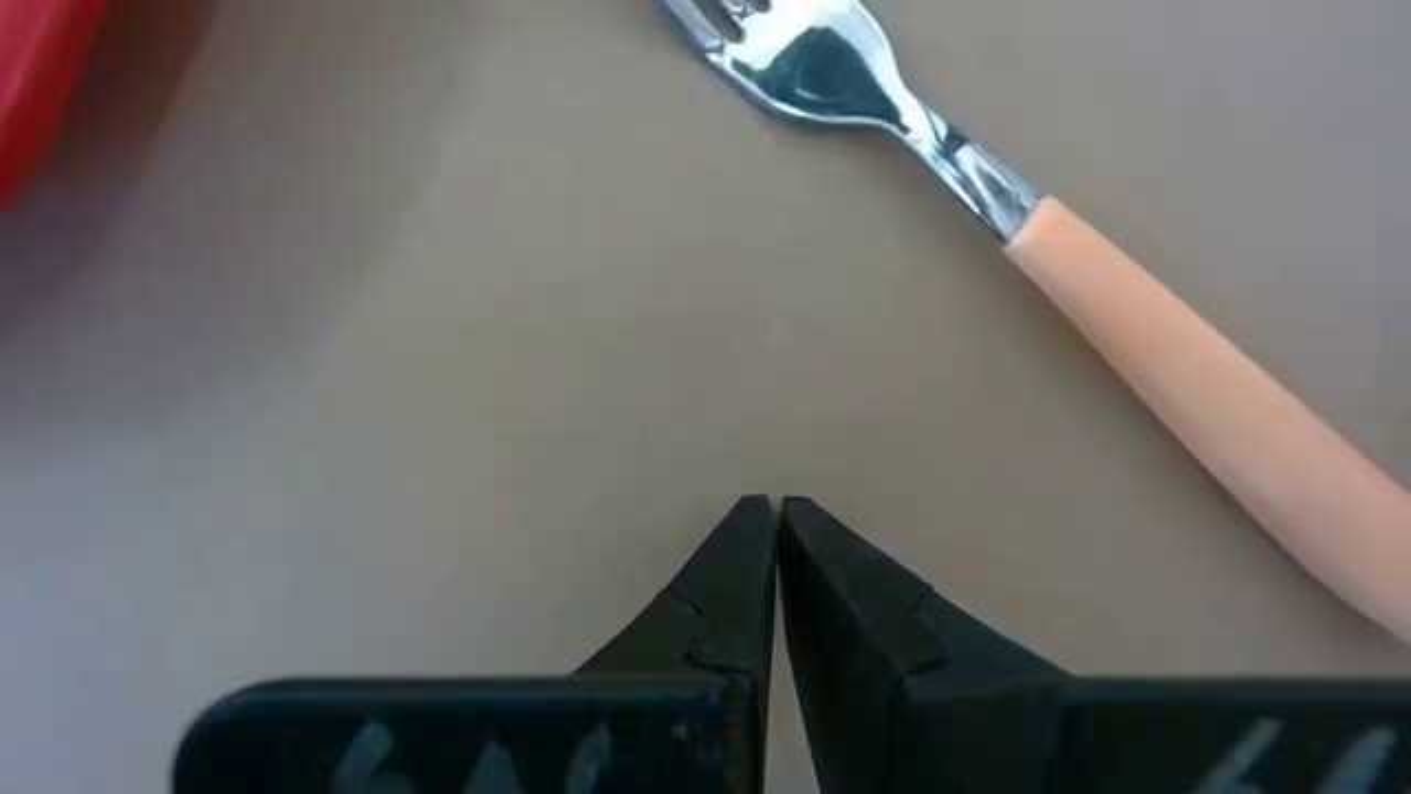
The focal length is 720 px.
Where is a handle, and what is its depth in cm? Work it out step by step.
Pixel: (1315, 492)
Endpoints: (1197, 455), (1265, 374)
Span in the image = sqrt((1265 - 1197)^2 + (455 - 374)^2) = 106 px
Physical span: about 1.5 cm
Distance = focal length * physical span / span in the image = 720 * 1.5 / 106 = 10.2 cm
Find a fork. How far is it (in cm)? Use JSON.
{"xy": [801, 51], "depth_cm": 10.0}
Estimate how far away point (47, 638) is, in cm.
9.0
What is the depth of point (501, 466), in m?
0.098
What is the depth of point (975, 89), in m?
0.106
